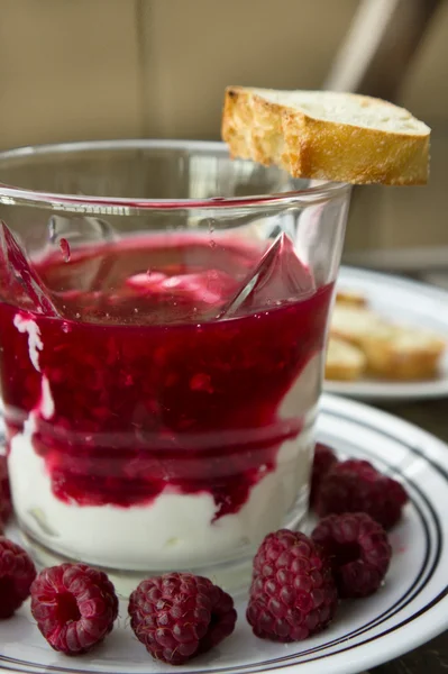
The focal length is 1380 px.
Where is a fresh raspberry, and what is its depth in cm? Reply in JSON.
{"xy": [291, 589], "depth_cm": 28.5}
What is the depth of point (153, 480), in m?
0.296
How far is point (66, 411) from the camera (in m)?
0.295
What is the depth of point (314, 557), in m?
0.290
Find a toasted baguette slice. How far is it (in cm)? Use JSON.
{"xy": [327, 136], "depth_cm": 29.1}
